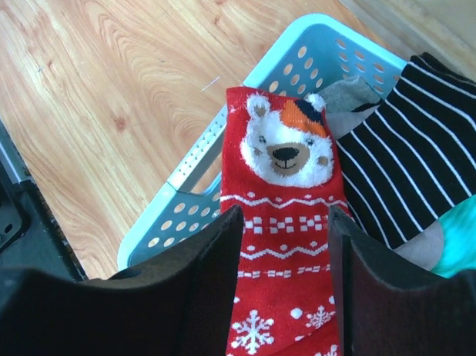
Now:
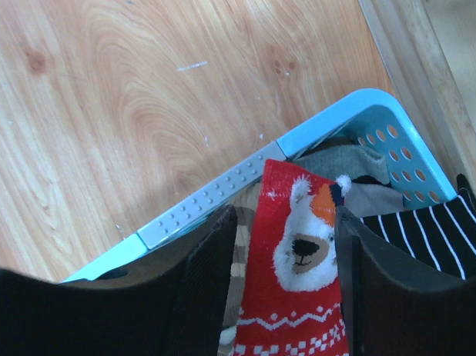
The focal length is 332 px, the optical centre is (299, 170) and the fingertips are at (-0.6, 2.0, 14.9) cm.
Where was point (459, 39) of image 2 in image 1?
out of view
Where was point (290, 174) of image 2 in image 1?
[244, 93]
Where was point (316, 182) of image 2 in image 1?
[278, 99]
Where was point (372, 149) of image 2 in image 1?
[348, 76]
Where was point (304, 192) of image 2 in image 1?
[263, 105]
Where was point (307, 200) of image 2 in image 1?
[275, 115]
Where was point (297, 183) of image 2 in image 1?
[251, 97]
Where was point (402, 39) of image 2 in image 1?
out of view
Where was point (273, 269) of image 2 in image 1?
[243, 160]
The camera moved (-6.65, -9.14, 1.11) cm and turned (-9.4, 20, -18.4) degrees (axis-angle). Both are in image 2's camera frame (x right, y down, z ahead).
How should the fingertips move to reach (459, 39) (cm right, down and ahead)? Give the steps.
Match in image 1: out of view, so can't triangulate
Depth ≈ 26.3 cm
Right of the camera ≈ 12.8 cm
Down from the camera ≈ -10.5 cm
Offset = (right, down, depth) − fingertips = (12.8, -10.5, 26.3) − (-0.6, 2.0, 14.9) = (13.4, -12.5, 11.4) cm
Between the fingers? no
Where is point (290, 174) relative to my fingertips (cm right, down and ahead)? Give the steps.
Match in image 1: (244, 93)
Lens distortion: small
With the camera's turn undone = (244, 93) rotated by (9.4, -20, 18.4) degrees = (150, -17)
Shift in y = -17 − 174 = -191 px
Pixels from centre = -17 − 170 = -187 px
Depth = (focal length × move down − pixels from centre × move ahead) ÷ shift = (332 × (-9.14) − (-187) × 1.11) ÷ (-191) = (-3034.48 − (-207.57)) ÷ (-191) = -2826.91 ÷ (-191) = 14.8 cm
Right of the camera = (x − centre x) × depth ÷ focal length = (290 − 299) × 14.8 ÷ 332 = -0.4 cm
Down from the camera = (y − centre y) × depth ÷ focal length = (174 − 170) × 14.8 ÷ 332 = 0.2 cm
Offset = (right, down, depth) − fingertips = (-0.4, 0.2, 14.8) − (-0.6, 2.0, 14.9) = (0.2, -1.8, -0.1) cm
Between the fingers? maybe
